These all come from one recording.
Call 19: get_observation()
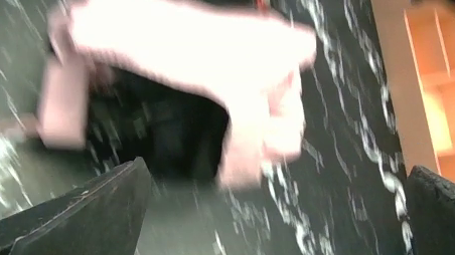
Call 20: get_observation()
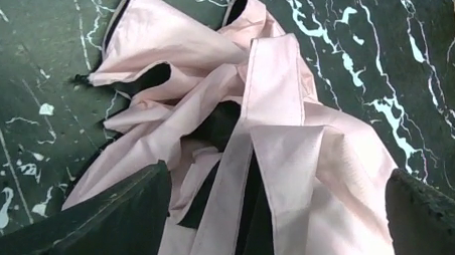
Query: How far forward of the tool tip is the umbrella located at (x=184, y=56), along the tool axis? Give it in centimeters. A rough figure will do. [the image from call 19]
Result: about 9 cm
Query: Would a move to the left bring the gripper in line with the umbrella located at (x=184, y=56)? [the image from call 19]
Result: yes
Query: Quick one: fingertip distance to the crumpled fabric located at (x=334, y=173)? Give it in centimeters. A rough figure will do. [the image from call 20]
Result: about 4 cm
